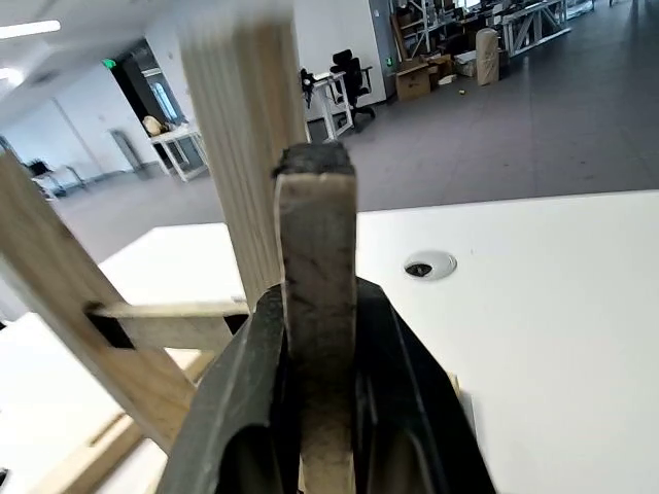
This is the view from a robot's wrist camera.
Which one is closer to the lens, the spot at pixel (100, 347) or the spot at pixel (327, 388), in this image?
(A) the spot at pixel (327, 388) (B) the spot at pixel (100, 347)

(A) the spot at pixel (327, 388)

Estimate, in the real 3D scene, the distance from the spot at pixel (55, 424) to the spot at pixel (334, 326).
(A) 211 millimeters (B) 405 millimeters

(B) 405 millimeters

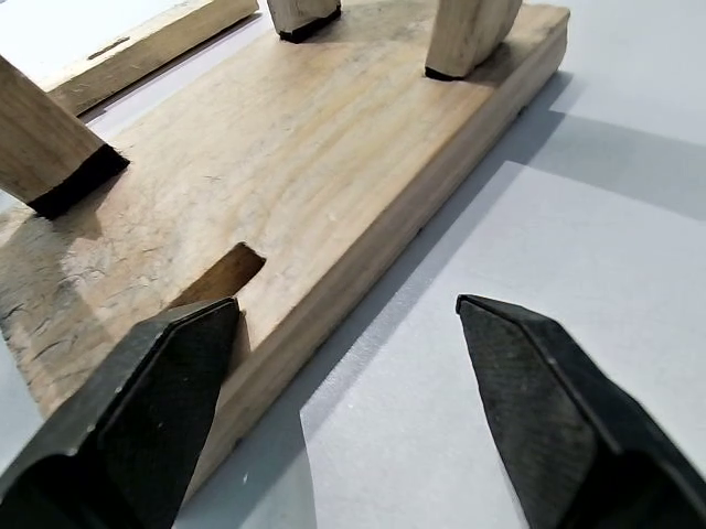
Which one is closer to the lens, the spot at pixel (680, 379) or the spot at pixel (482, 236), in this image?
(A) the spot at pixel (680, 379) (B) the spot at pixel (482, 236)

(A) the spot at pixel (680, 379)

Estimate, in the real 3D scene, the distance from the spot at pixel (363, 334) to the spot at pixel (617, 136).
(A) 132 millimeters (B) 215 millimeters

(A) 132 millimeters

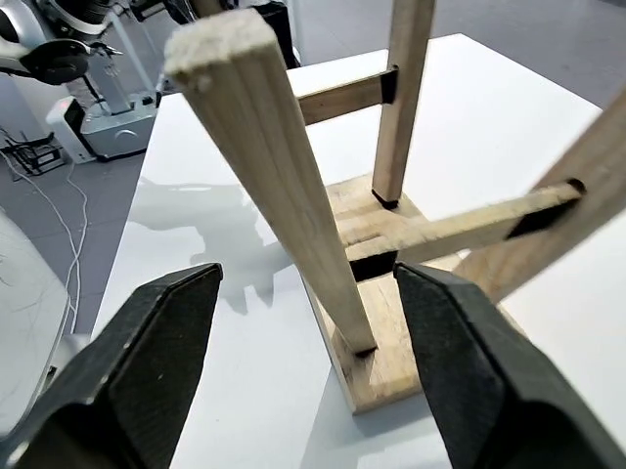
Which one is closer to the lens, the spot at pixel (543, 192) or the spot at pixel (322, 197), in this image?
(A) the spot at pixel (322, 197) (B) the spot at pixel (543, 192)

(A) the spot at pixel (322, 197)

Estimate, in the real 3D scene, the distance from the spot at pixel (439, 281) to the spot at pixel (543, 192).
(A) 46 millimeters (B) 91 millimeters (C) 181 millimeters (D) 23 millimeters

(B) 91 millimeters

